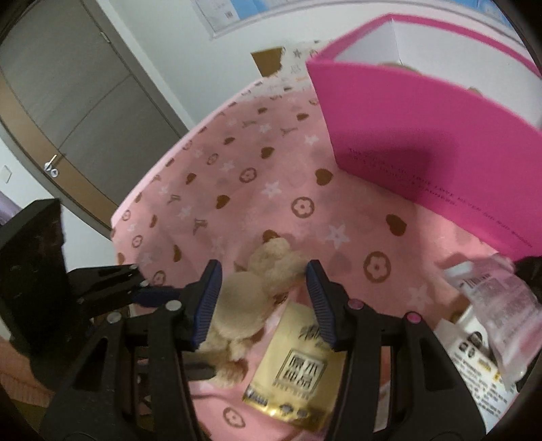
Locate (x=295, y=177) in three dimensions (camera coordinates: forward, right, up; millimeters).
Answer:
(197, 31, 34)

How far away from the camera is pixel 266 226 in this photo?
17.8 cm

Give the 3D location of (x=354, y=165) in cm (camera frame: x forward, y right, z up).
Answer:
(16.2, 7.7, 4.0)

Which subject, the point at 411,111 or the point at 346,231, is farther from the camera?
the point at 346,231

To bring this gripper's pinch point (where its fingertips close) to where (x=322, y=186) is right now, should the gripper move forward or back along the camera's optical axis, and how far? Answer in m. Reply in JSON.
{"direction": "forward", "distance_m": 0.049}

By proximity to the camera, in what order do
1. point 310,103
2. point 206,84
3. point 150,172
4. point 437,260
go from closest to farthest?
point 437,260 < point 310,103 < point 150,172 < point 206,84

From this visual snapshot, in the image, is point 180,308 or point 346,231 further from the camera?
point 346,231

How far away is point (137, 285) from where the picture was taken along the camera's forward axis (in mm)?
138

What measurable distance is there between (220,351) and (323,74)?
181 mm

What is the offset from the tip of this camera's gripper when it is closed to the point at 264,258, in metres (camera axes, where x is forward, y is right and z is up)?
(0.017, 0.000, 0.005)

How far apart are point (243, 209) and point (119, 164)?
1.23m

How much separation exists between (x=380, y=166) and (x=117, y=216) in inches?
15.50

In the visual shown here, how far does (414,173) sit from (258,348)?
161 millimetres

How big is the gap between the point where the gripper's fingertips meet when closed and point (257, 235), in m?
0.05

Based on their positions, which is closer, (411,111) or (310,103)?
(411,111)

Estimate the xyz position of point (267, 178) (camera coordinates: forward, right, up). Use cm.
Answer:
(21.0, 0.4, 3.5)

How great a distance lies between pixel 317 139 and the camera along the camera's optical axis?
0.706ft

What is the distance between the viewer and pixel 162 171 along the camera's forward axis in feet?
1.03

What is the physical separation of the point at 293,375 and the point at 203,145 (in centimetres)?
31.0

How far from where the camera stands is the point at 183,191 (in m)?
0.26

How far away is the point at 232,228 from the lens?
19.2 cm

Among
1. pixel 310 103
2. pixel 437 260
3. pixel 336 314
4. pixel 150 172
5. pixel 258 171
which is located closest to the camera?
pixel 336 314

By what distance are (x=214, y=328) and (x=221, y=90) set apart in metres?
0.82

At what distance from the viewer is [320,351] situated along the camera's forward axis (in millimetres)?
90

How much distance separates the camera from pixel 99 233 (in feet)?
3.51

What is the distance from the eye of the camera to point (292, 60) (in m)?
0.34

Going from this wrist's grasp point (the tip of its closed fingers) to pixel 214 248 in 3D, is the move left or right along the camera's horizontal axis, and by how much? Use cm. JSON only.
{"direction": "left", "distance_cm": 4.5}
